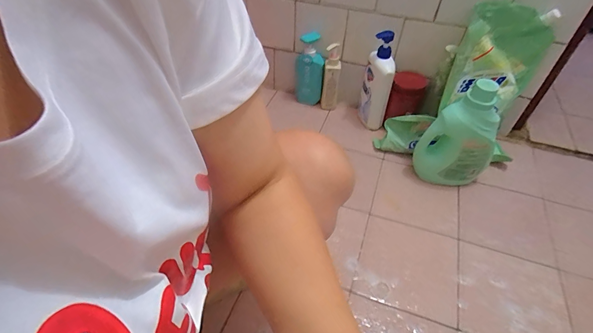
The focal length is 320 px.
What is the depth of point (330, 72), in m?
0.888
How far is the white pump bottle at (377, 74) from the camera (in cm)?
85.2
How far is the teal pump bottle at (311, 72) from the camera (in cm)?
93.6
